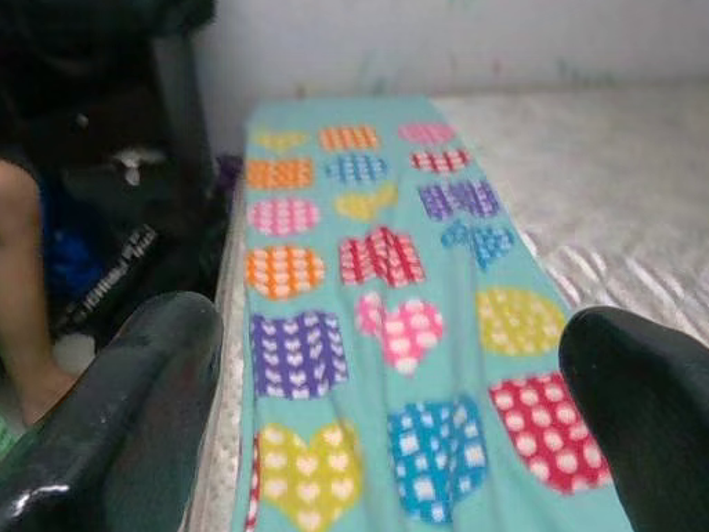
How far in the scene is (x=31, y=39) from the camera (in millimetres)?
1070

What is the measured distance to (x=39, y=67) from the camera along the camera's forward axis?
110.2 cm

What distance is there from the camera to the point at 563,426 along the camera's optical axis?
1.842 feet

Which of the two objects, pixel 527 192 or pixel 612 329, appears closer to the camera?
pixel 612 329

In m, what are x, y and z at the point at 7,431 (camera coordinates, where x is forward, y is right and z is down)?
(1.015, -0.637, 0.305)

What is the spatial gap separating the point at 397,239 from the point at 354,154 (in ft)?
1.28

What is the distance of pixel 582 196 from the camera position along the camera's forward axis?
1020 mm

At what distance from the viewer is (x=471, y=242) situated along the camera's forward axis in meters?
0.88

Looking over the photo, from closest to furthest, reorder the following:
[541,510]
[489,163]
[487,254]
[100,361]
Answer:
[100,361] < [541,510] < [487,254] < [489,163]

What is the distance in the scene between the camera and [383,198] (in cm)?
103.4

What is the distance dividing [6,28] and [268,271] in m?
0.73

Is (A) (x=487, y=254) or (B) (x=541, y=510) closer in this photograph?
(B) (x=541, y=510)

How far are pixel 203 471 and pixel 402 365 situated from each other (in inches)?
9.71

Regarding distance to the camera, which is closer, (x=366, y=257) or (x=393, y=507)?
(x=393, y=507)

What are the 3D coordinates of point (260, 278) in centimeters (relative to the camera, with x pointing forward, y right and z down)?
(82.1, -13.7, 1.9)

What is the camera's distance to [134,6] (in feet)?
3.44

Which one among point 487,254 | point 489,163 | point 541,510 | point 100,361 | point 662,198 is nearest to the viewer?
point 100,361

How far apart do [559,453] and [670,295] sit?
13.78 inches

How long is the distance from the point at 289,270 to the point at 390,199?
0.28m

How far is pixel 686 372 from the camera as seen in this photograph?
0.237 ft

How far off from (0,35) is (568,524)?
122.8 centimetres

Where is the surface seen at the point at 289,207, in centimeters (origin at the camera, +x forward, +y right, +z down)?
(101.4, -11.7, -10.3)

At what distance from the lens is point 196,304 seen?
9.6 centimetres
